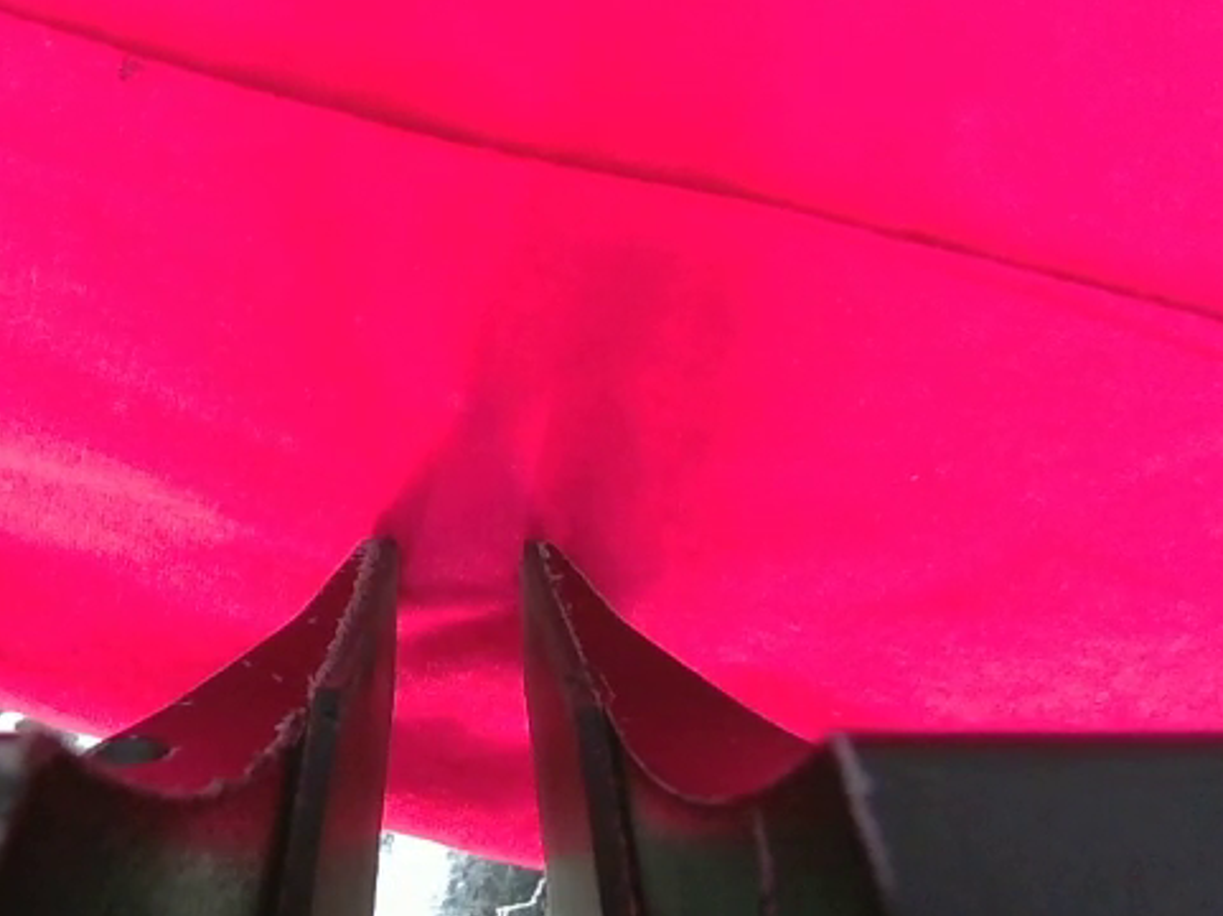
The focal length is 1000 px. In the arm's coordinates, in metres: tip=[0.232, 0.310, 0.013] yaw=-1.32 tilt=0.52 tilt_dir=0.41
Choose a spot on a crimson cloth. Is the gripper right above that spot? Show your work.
Crimson cloth: pixel (748, 209)
Going straight down, the gripper lands at: (456, 568)
Offset right in the image ≈ 0.037 m
Offset up in the image ≈ 0.053 m
Image right, in the arm's axes = (cos(yaw), sin(yaw)) = (cos(-1.32), sin(-1.32)) = (0.248, -0.969)
Image up, in the arm's axes = (-sin(yaw), cos(yaw)) = (0.969, 0.248)
Move = offset right * image right + offset up * image up = 0.037 * (0.248, -0.969) + 0.053 * (0.969, 0.248) = (0.061, -0.023) m
New position = tip + move = (0.232, 0.310) + (0.061, -0.023) = (0.293, 0.287) m
Distance to move = sqrt(0.061^2 + (-0.023)^2) = 0.065 m
Lined up (within 0.02 m)? 0.065 >= 0.02, so no
